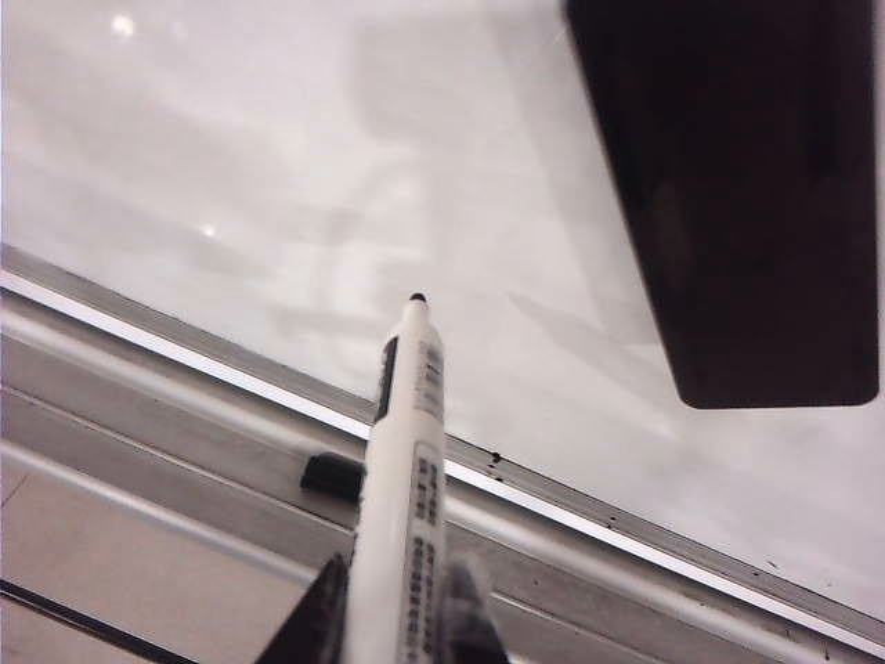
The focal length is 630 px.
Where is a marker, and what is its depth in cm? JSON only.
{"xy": [401, 536], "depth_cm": 9.5}
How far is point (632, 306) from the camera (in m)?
0.199
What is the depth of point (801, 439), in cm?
22.0
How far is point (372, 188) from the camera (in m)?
0.196
